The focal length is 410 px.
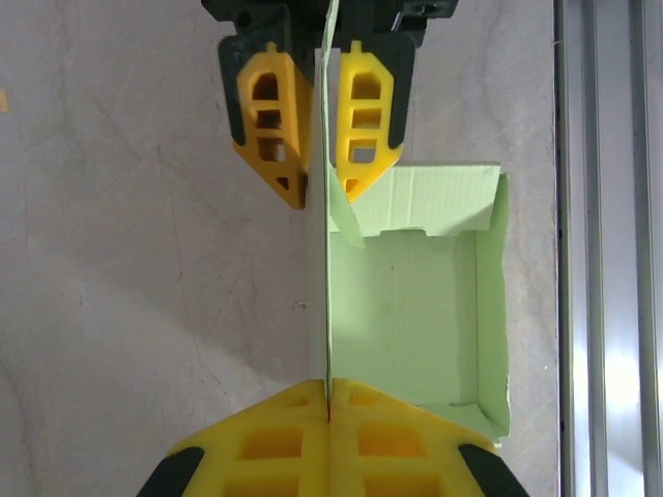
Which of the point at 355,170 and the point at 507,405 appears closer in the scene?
the point at 355,170

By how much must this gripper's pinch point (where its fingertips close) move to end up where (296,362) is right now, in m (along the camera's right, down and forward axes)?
(-0.020, 0.041, 0.180)

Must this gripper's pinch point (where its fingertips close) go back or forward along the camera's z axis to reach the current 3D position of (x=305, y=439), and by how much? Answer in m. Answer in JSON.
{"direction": "back", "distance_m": 0.025}

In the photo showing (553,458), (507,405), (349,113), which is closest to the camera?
(349,113)

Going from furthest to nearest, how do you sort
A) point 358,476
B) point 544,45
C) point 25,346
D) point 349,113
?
point 25,346 > point 544,45 > point 349,113 > point 358,476

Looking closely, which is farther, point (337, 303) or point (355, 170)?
point (337, 303)

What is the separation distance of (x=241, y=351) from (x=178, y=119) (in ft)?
0.579

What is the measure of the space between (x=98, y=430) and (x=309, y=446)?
28.8 cm

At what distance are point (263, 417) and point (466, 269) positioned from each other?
21.3 cm

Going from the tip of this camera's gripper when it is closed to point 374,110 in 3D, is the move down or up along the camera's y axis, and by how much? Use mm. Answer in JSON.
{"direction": "up", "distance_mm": 86}

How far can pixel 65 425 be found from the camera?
0.289 metres

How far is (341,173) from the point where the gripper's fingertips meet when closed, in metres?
0.096

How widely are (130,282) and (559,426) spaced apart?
0.303 metres

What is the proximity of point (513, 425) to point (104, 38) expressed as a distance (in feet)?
1.336

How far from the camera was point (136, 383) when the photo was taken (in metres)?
0.286

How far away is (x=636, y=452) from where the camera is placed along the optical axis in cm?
24.4

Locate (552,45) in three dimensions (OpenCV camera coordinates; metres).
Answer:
(0.155, -0.140, 0.274)

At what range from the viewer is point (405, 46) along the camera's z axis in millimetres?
137

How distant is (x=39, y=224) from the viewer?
0.308 metres

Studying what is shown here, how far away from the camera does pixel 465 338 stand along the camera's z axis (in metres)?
0.255

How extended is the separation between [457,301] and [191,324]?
0.181 meters

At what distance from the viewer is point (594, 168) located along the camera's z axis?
10.36 inches

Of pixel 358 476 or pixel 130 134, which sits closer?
pixel 358 476

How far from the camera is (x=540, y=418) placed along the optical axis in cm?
25.2

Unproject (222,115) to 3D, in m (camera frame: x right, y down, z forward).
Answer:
(-0.076, -0.099, 0.298)

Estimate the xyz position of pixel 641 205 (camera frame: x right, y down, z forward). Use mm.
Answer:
(202, -28, 257)

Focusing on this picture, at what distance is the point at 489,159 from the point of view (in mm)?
272
